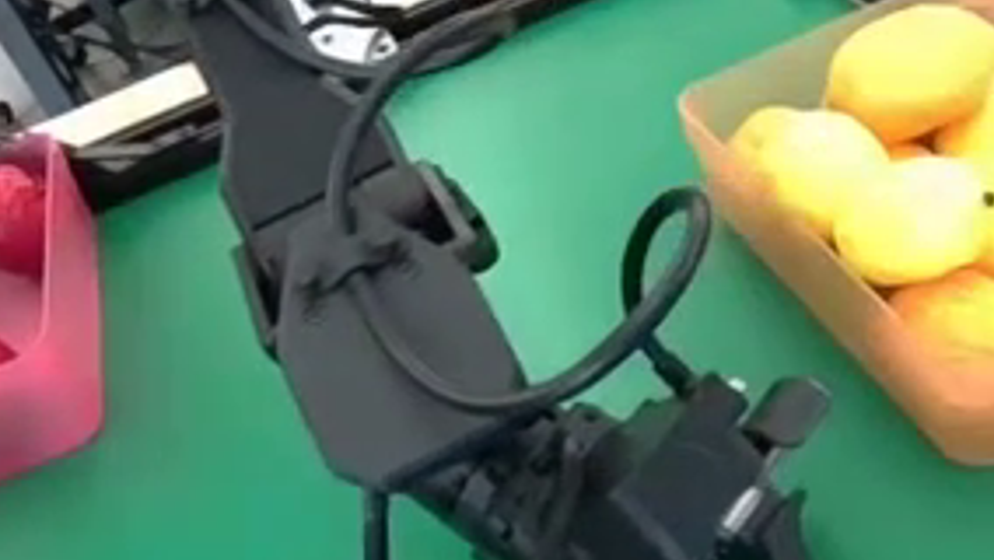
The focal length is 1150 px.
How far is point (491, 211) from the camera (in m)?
0.67
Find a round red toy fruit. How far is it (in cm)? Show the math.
Pixel: (1, 204)
Edges: (1, 166), (1, 267)
Size in the image = 267 − 166 = 101 px
True size ≈ 6.4 cm
Depth = focal length × true size ÷ size in the image = 1150 × 6.4 ÷ 101 = 72.9 cm
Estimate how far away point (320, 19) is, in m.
0.82
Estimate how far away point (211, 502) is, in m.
0.56
